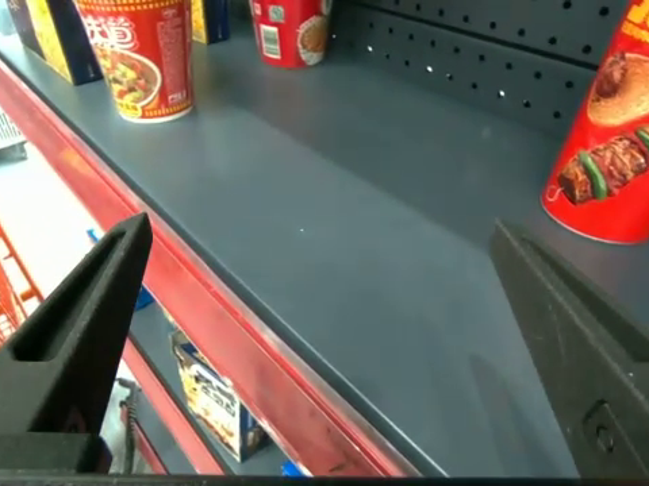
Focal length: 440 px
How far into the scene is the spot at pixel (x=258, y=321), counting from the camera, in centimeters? 22.9
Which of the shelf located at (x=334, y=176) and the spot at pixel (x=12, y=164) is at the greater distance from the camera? spot at pixel (x=12, y=164)
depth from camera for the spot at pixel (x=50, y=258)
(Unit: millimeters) 1445
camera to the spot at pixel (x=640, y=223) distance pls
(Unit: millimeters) 276
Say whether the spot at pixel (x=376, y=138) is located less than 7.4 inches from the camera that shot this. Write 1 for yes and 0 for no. 0
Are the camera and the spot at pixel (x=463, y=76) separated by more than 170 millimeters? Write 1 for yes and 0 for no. 1
